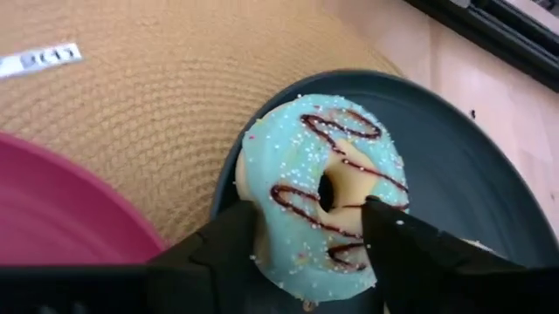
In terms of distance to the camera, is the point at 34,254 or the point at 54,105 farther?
the point at 54,105

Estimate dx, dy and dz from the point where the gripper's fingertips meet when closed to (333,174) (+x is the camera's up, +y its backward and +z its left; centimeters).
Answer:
(1.2, -0.6, -1.1)

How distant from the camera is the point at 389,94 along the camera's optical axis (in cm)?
18.2

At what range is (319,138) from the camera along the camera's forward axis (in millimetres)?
112

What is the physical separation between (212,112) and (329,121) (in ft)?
0.214

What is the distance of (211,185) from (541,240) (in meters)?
0.196

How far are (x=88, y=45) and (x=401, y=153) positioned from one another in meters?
0.186

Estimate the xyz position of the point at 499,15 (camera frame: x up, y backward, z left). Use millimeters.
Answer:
(156, -306, -239)

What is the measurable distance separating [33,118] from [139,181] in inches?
1.92

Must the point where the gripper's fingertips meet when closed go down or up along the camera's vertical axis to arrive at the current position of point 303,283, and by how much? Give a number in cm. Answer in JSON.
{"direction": "down", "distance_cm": 2.6}

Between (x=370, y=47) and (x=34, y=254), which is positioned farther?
(x=370, y=47)

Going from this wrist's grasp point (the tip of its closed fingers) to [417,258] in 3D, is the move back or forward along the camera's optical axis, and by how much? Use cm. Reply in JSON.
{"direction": "back", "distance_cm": 4.0}

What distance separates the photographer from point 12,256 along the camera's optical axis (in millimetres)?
96

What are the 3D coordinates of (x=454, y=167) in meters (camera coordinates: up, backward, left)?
(-0.006, -0.186, -0.115)

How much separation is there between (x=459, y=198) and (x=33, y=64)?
24.1cm

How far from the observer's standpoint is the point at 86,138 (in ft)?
0.397

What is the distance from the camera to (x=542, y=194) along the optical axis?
245 mm

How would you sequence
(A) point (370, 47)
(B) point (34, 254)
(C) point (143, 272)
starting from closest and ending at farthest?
(C) point (143, 272)
(B) point (34, 254)
(A) point (370, 47)

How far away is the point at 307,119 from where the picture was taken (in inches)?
4.51

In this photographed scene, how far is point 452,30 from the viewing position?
0.982 feet

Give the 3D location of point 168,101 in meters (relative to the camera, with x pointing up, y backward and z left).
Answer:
(0.029, -0.142, 0.057)

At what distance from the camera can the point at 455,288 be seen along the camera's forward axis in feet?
0.185

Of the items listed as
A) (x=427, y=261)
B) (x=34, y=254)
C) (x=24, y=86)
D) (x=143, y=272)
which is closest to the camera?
(x=143, y=272)

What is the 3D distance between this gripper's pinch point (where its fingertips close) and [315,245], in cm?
1.6

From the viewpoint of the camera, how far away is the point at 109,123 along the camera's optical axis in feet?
0.423

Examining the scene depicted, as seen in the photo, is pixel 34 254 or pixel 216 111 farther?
pixel 216 111

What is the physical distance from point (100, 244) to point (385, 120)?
16.5 cm
